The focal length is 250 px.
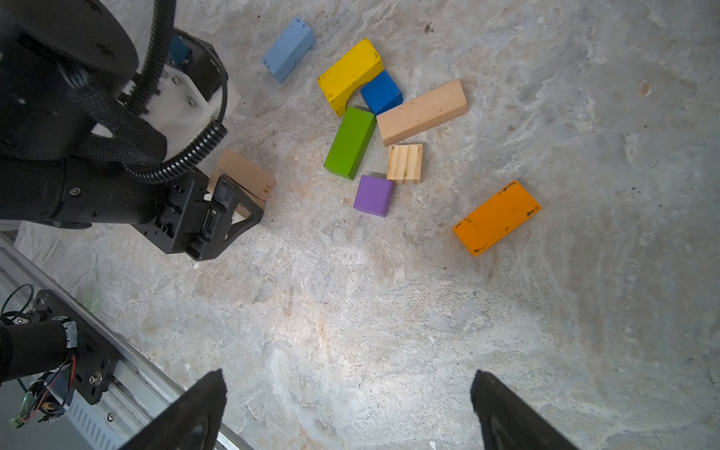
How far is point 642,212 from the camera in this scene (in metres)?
0.194

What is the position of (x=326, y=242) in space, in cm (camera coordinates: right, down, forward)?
(-3.6, 1.8, 25.7)

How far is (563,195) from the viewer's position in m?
0.209

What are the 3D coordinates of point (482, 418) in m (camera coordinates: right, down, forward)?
(0.041, 0.060, 0.082)

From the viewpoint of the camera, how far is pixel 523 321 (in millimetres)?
202

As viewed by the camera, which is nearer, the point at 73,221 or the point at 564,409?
the point at 73,221

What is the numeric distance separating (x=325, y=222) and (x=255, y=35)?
0.810 feet

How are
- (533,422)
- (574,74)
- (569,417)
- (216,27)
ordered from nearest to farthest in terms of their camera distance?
(533,422) < (569,417) < (574,74) < (216,27)

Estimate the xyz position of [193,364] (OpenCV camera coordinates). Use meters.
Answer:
(-0.197, 0.154, 0.278)

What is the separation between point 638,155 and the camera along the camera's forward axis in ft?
0.660

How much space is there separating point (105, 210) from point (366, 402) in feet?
0.806

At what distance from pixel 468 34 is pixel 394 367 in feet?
0.960

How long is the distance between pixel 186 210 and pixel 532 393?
0.967ft

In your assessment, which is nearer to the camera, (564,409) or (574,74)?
(564,409)

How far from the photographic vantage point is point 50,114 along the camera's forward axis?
0.352ft

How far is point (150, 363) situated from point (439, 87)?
446 mm

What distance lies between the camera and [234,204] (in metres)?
0.214

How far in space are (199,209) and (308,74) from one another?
0.188m

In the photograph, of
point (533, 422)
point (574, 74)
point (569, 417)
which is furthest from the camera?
point (574, 74)

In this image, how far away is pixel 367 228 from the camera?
0.247 metres

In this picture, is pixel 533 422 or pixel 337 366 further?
pixel 337 366

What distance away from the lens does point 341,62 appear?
24.9cm

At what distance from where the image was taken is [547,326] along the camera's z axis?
19.7cm
